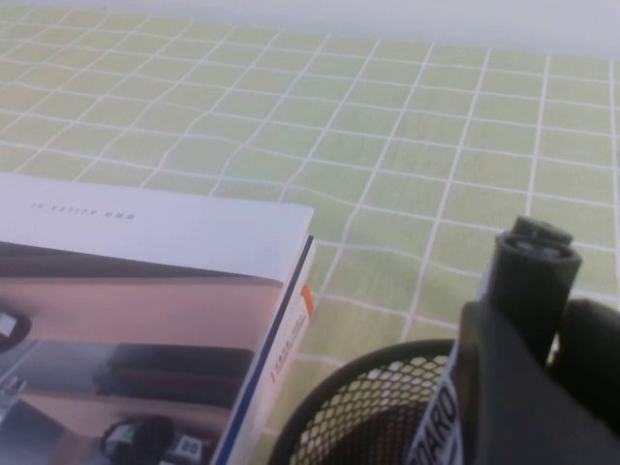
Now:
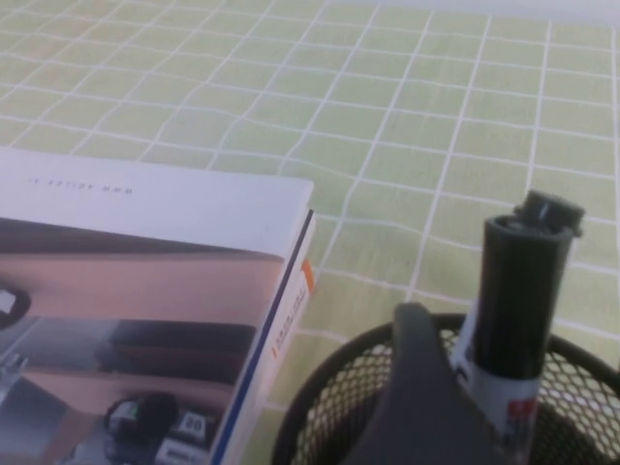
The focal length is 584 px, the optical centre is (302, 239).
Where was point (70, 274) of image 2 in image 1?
[70, 298]
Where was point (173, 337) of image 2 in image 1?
[172, 361]
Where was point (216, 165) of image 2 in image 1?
[218, 191]
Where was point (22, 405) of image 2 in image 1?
[20, 428]
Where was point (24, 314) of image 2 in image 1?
[24, 337]
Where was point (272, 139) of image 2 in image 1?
[274, 167]
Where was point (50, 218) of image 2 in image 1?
[53, 242]
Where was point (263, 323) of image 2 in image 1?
[262, 347]
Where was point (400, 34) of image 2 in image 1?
[401, 65]
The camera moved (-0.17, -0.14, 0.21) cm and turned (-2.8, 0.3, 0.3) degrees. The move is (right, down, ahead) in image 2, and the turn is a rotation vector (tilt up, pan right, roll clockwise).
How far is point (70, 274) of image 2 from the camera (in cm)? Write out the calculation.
Same point in image 1: (70, 298)
Lens distortion: small
Without the rotation = (70, 298) rotated by (2.8, -0.3, -0.3) degrees = (68, 271)
Disparity in y = 271 − 274 = -3 px, too small to triangulate
Estimated depth ≈ 22.0 cm
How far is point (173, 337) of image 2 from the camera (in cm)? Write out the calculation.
Same point in image 1: (172, 361)
Lens distortion: small
Without the rotation = (172, 361) rotated by (2.8, -0.3, -0.3) degrees = (171, 332)
Disparity in y = 332 − 337 = -5 px, too small to triangulate
Estimated depth ≈ 19.7 cm
